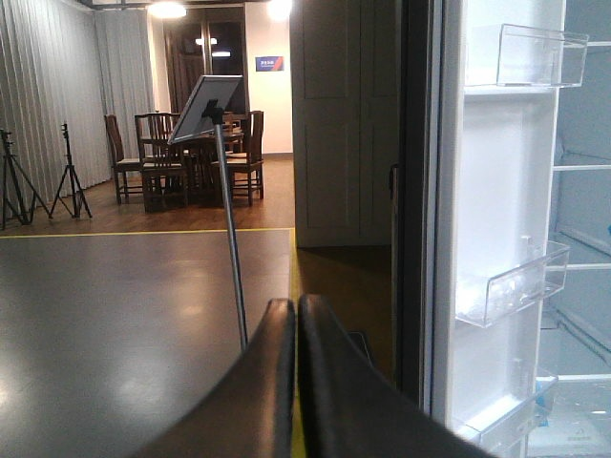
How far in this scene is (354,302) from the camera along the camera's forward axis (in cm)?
261.0

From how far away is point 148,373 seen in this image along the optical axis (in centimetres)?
196.8

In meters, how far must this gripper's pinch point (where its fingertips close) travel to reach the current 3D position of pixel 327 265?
3.160

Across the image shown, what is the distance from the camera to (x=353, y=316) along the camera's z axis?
2.440m

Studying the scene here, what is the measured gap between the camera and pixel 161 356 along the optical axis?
210.2 centimetres

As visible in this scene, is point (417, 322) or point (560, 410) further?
point (560, 410)

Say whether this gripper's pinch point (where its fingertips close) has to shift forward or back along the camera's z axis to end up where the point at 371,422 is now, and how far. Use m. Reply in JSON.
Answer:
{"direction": "back", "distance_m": 0.054}

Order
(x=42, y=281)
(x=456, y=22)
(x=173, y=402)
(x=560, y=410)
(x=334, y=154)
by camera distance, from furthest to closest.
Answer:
(x=334, y=154) > (x=42, y=281) > (x=173, y=402) > (x=560, y=410) > (x=456, y=22)

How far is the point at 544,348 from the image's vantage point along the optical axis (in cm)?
105.7

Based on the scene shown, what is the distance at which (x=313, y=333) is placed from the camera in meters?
0.096

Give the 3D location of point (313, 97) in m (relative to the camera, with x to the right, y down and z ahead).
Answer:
(0.145, -0.817, 3.530)

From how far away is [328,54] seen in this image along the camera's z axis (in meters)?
3.459

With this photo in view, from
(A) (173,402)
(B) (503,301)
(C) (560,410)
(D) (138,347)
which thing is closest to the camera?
(B) (503,301)

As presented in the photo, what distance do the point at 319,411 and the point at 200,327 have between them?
2.404m

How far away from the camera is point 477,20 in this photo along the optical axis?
74.2 cm

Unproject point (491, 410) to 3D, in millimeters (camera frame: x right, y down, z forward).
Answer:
(393, 407, 950)

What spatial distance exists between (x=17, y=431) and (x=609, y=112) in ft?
6.878

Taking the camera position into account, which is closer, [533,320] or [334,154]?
[533,320]

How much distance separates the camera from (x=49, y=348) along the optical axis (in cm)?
222.3

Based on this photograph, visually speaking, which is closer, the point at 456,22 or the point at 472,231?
the point at 456,22

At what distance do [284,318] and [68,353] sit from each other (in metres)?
2.398

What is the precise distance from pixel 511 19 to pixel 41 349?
2311 mm

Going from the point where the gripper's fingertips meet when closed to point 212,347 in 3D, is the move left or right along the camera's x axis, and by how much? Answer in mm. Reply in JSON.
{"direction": "left", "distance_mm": 372}

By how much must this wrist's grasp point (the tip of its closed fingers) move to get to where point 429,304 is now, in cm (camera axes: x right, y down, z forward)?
(22.5, 13.4, 67.0)

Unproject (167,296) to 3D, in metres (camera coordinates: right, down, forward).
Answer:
(-0.744, 0.525, 2.783)

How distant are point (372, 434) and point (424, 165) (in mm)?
721

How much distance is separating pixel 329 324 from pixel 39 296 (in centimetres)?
321.6
